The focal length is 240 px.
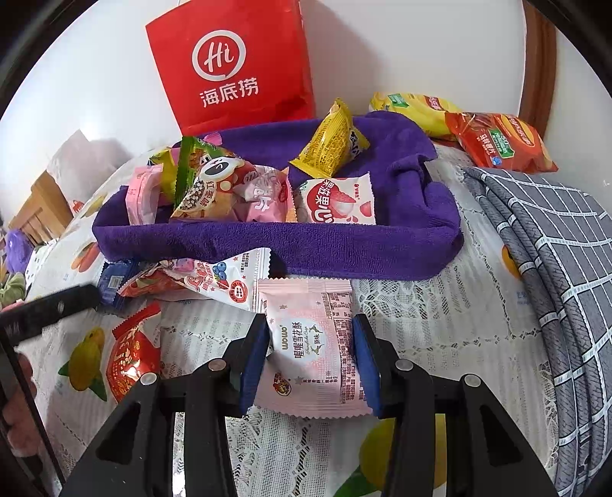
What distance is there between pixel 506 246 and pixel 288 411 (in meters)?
0.190

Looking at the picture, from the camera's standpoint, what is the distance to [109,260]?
0.180 meters

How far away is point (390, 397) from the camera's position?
2.54 inches

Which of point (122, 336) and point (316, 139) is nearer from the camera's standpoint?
point (122, 336)

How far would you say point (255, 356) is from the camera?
0.086 metres

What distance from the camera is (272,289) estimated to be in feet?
0.387

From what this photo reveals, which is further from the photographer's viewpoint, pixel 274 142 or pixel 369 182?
pixel 274 142

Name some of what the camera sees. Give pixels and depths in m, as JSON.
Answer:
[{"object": "pale pink snack packet", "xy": [311, 344], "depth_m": 0.100}, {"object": "purple towel-lined tray", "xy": [269, 242], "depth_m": 0.134}]

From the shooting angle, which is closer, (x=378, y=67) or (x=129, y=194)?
(x=129, y=194)

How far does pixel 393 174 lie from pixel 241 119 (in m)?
0.257

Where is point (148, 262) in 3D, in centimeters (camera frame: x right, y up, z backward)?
(-13.9, -0.2, -16.7)

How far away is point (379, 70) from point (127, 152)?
62.8 centimetres

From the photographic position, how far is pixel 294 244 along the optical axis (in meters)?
0.131

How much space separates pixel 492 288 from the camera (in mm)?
123

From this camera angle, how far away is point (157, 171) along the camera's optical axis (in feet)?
0.589

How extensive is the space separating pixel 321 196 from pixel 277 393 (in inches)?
5.21

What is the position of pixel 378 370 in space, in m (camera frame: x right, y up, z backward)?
(0.024, -0.038, -0.074)

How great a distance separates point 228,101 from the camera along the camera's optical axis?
10.81 inches
